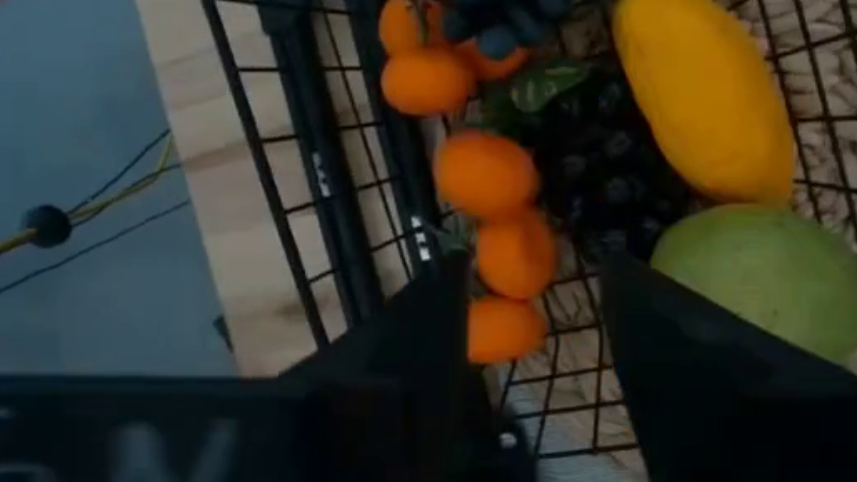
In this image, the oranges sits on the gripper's left.
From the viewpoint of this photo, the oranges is 232 millimetres away.
